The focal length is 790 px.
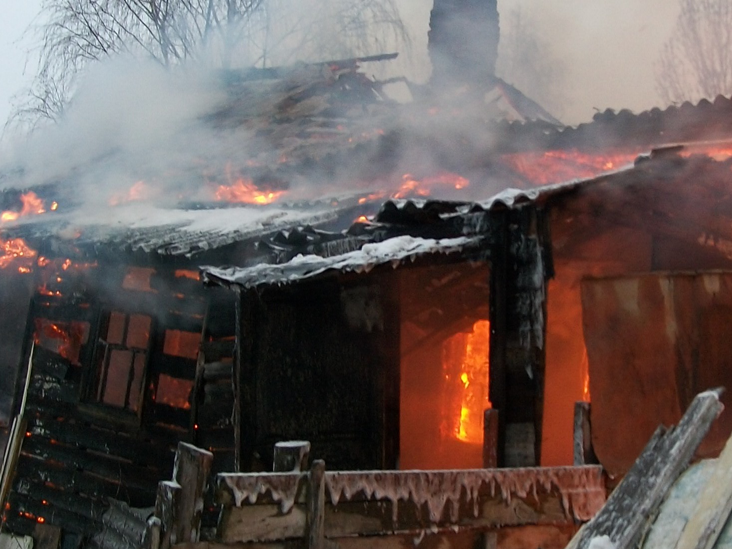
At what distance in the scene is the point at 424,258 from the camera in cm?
857

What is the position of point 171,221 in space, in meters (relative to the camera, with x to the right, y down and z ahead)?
(-3.15, -0.88, 13.60)

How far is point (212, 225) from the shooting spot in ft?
42.1

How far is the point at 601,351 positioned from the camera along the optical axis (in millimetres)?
8307

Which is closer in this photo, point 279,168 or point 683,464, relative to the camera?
point 683,464

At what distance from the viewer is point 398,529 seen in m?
4.74

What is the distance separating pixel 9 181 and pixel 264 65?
24.4 feet

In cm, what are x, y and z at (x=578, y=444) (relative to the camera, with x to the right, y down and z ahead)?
(194, 155, 707)

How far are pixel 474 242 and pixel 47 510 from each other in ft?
30.2

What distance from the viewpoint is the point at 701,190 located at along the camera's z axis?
30.5ft

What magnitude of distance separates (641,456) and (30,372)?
13.6 m

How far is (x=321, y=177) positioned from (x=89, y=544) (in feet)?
25.4

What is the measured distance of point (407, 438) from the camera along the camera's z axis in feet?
41.4

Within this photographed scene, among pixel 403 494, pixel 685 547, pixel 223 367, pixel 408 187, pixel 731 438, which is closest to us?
pixel 685 547

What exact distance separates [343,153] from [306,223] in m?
5.44

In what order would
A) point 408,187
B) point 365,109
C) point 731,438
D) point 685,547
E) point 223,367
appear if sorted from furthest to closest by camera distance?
point 365,109, point 408,187, point 223,367, point 731,438, point 685,547

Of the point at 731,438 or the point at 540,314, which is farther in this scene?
the point at 540,314

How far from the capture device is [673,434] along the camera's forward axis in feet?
10.8

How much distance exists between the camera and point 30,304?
49.7ft

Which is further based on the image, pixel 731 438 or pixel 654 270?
pixel 654 270

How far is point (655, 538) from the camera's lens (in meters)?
2.84

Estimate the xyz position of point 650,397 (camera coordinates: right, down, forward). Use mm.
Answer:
(2973, 1291, 8027)

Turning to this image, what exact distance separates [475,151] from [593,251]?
19.7ft
